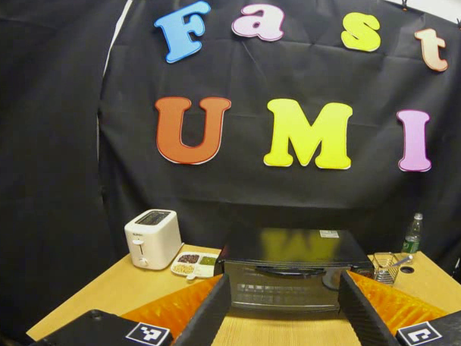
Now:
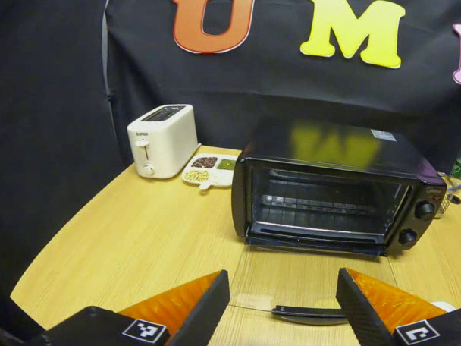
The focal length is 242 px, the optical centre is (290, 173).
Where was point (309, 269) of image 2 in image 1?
[277, 336]
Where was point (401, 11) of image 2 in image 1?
[349, 110]
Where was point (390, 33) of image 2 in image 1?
[339, 135]
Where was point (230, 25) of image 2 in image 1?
[204, 137]
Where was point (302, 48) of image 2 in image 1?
[266, 160]
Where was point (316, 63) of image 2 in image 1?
[278, 172]
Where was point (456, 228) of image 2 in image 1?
[409, 292]
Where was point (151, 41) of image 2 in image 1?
[137, 145]
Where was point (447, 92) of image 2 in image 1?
[395, 181]
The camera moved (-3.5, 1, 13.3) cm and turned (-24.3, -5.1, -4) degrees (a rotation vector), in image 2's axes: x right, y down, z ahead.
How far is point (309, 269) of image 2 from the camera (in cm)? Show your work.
In image 1: (277, 336)
Lens distortion: too large to triangulate
Depth ≈ 36.9 cm
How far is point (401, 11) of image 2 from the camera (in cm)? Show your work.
In image 1: (349, 110)
Lens distortion: too large to triangulate
Depth ≈ 55.8 cm
